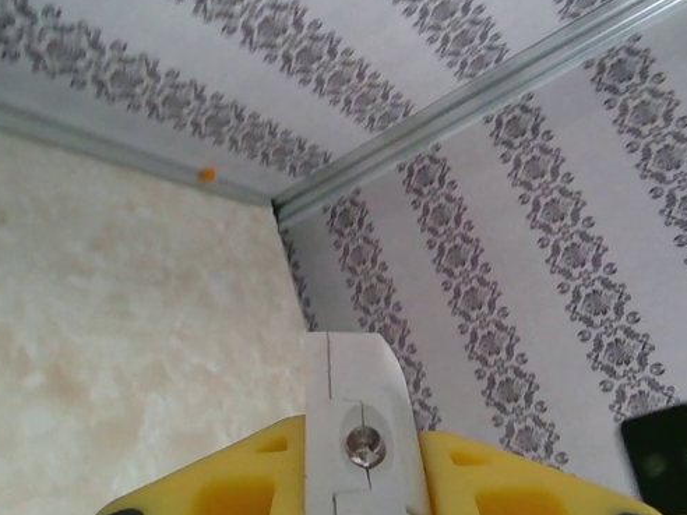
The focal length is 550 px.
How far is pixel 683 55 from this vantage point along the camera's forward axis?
1.947 feet

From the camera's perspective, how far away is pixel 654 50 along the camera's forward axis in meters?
0.610

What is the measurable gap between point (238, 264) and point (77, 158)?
0.692 feet

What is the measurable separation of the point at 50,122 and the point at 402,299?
456 mm

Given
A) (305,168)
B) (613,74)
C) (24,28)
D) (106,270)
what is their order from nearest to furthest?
(24,28) < (106,270) < (613,74) < (305,168)

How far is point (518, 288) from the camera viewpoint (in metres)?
0.665

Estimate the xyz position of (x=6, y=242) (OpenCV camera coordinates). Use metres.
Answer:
(-0.259, -0.012, 0.435)

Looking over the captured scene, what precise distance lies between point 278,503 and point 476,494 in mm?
25

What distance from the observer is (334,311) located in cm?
80.0

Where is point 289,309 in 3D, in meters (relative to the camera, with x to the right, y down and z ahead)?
(-0.068, 0.066, 0.714)

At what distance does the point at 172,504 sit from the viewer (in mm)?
66

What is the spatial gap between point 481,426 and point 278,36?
50.0cm

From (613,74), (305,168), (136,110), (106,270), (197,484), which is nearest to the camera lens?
(197,484)

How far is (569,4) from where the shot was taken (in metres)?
0.606

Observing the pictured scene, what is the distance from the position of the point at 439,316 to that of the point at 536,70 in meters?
0.333

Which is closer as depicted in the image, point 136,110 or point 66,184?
point 66,184

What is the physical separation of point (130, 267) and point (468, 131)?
0.452m

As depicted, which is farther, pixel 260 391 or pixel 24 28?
pixel 260 391

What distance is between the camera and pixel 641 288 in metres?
0.591

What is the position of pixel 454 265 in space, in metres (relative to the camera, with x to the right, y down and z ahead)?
(0.146, 0.011, 0.713)

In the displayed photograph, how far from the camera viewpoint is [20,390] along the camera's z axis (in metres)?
0.397

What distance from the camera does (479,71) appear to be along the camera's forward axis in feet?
2.241
